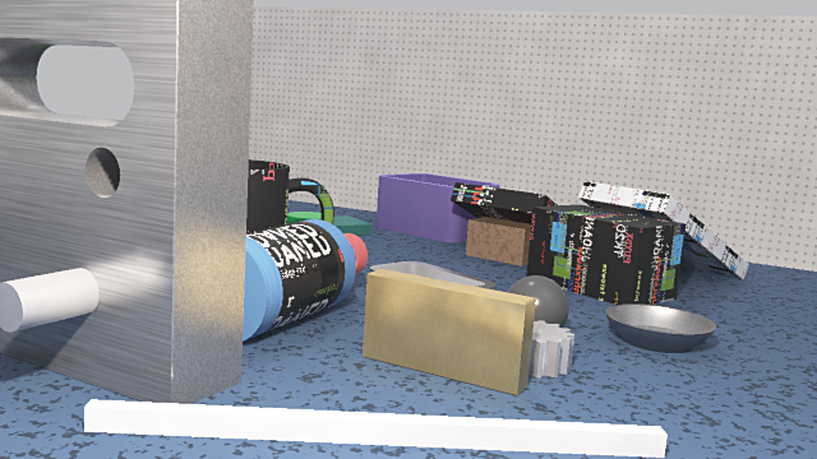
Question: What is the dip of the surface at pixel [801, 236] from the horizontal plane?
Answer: approx. 90°

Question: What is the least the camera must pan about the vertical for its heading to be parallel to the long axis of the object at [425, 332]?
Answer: approx. 62°

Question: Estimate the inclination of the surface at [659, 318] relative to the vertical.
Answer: approx. 36°

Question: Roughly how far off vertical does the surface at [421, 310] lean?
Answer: approx. 0°

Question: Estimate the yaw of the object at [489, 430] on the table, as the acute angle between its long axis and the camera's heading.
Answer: approx. 87°

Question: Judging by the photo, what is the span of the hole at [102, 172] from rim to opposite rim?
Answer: approx. 1 inch

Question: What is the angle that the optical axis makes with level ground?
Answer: approx. 10°

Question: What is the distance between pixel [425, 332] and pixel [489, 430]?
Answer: approx. 4 inches

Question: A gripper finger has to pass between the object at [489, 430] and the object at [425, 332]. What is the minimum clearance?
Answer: approx. 2 inches

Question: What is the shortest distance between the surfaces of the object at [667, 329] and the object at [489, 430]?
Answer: approx. 5 inches

